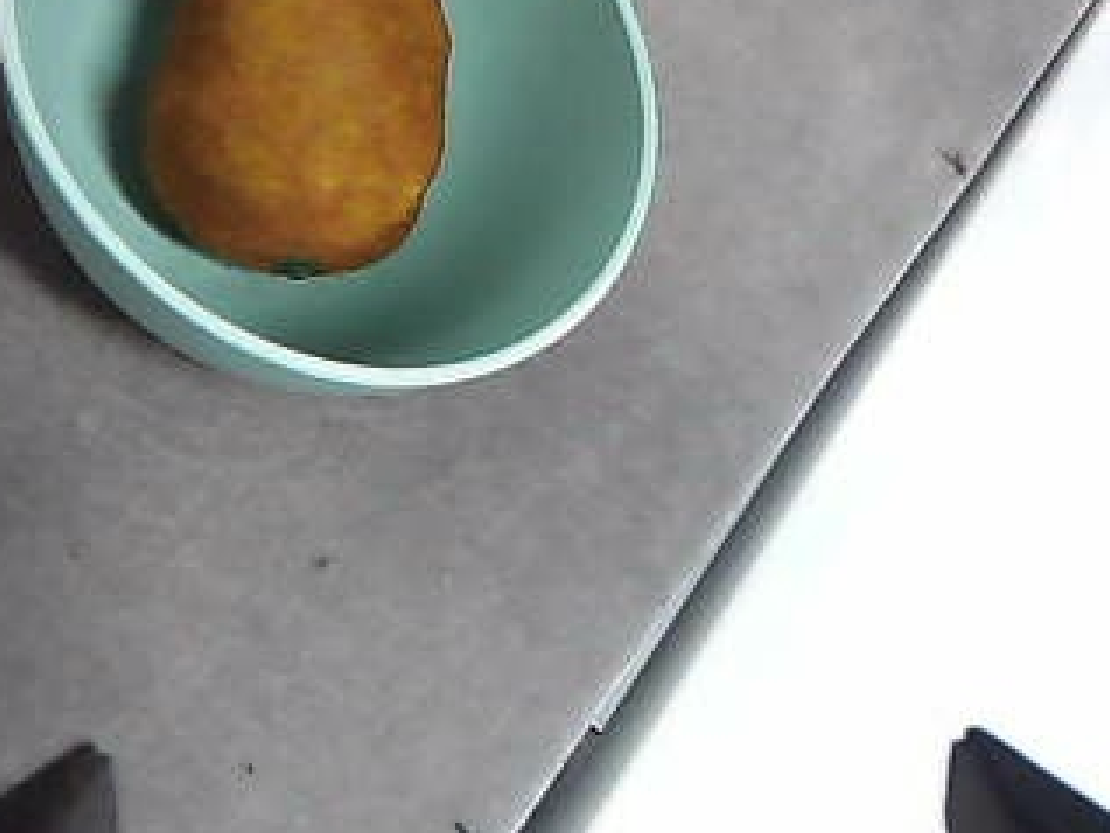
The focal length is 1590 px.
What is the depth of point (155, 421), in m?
0.299
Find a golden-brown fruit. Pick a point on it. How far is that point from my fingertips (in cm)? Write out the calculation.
Where the fingertips would meet: at (550, 783), depth ~ 12.3 cm
Golden-brown fruit: at (295, 99), depth ~ 27.9 cm
Ahead = object depth - fingertip depth = 27.9 - 12.3 = 15.6 cm
Right of the fingertips ~ -4.3 cm
Down from the fingertips ~ -8.3 cm
Total distance = sqrt(ahead**2 + right**2 + down**2) = sqrt(15.6**2 + (-4.3)**2 + (-8.3)**2) = 18.2 cm
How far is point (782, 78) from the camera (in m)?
0.393
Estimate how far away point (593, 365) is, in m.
0.346
